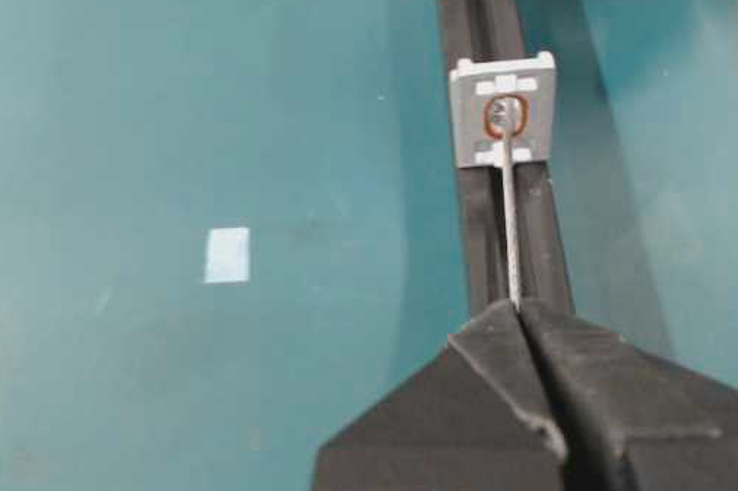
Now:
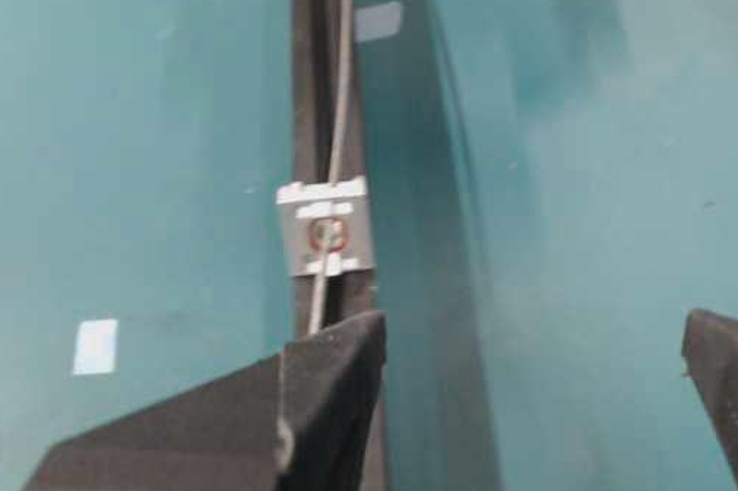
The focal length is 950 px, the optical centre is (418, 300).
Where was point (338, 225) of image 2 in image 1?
[517, 106]
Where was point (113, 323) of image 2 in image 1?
[243, 231]
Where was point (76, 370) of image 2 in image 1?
[208, 278]
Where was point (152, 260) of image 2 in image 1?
[282, 166]
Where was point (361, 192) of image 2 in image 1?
[549, 65]
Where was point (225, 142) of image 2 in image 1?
[351, 45]
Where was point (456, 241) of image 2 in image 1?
[611, 146]
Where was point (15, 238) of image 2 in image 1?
[133, 144]
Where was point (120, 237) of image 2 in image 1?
[245, 142]
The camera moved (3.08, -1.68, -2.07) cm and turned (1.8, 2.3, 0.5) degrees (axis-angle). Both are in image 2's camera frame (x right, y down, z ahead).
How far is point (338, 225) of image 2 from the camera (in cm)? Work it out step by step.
Same point in image 1: (517, 106)
Lens distortion: small
With the camera's turn undone = (517, 106) rotated by (-1.8, -2.3, -0.5) degrees = (477, 137)
Parallax in x = 477 - 338 = 139 px
Pixels from centre = 477 - 418 = 59 px
Depth = (focal length × move right - pixels from centre × move ahead) / parallax = (950 × 3.08 - 59 × (-2.07)) / 139 = (2926 - (-122.13)) / 139 = 3048.13 / 139 = 21.9 cm
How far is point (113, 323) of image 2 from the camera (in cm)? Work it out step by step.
Same point in image 1: (243, 231)
Lens distortion: small
With the camera's turn undone = (243, 231) rotated by (-1.8, -2.3, -0.5) degrees = (203, 262)
Parallax in x = 203 - 113 = 90 px
Pixels from centre = 203 - 418 = -215 px
Depth = (focal length × move right - pixels from centre × move ahead) / parallax = (950 × 3.08 - (-215) × (-2.07)) / 90 = (2926 - 445.05) / 90 = 2480.95 / 90 = 27.6 cm
